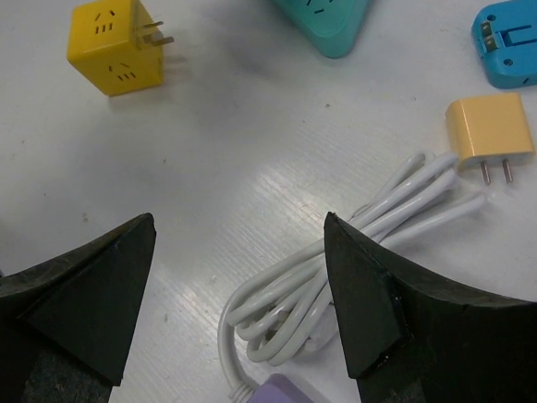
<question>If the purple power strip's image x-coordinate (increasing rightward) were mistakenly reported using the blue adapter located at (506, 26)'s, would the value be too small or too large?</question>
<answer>too large</answer>
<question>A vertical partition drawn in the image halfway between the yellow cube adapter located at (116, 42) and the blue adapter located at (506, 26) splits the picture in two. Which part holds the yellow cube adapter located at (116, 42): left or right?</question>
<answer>left</answer>
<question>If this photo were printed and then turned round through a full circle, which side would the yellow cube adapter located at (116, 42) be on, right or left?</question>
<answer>left</answer>
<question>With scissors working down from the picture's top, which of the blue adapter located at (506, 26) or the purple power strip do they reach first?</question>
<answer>the blue adapter</answer>
